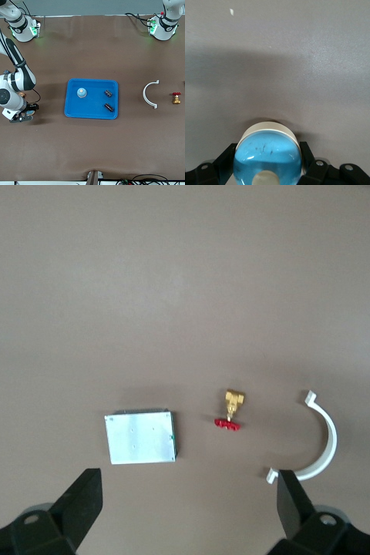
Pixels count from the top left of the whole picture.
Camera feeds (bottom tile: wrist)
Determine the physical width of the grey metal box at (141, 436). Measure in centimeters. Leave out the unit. 13.6
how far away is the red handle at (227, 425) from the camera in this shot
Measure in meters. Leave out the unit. 0.562
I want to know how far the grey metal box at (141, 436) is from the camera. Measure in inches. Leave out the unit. 22.6
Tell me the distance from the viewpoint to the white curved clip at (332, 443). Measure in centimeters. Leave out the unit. 56.8
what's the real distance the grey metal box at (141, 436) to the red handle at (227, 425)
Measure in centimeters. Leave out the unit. 16.6
